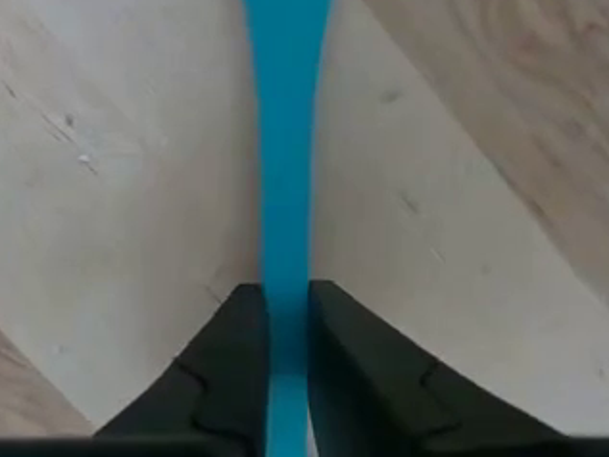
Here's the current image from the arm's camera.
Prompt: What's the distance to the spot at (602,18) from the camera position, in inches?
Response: Estimated at 4.3 in.

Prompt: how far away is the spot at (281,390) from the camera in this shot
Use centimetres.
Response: I'd say 11.6 cm.

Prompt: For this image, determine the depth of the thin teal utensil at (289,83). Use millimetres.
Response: Close to 105 mm.

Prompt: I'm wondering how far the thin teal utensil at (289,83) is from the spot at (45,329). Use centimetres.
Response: approx 6.3 cm

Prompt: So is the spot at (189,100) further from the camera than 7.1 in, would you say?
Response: No.

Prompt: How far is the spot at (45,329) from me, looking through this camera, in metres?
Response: Its depth is about 0.111 m.

